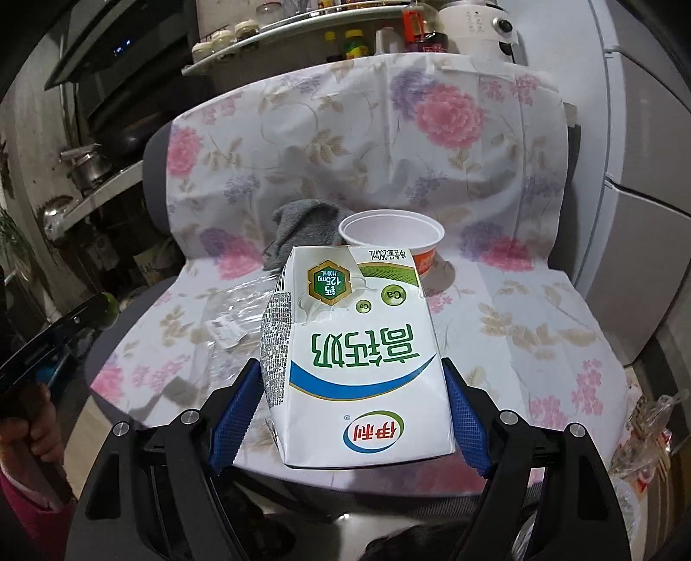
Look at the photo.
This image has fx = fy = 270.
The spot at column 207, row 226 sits 459 mm from the camera.
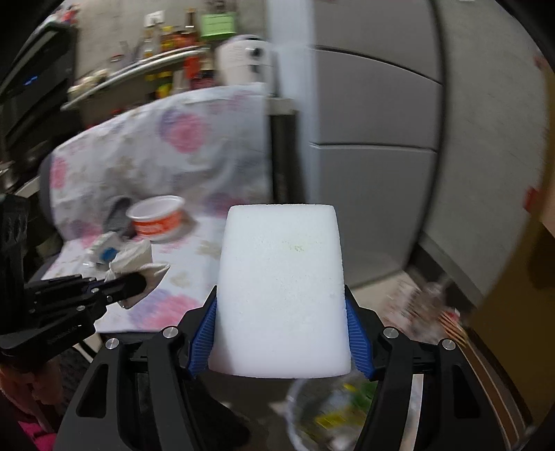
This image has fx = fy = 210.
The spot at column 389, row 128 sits 517 mm from the camera.
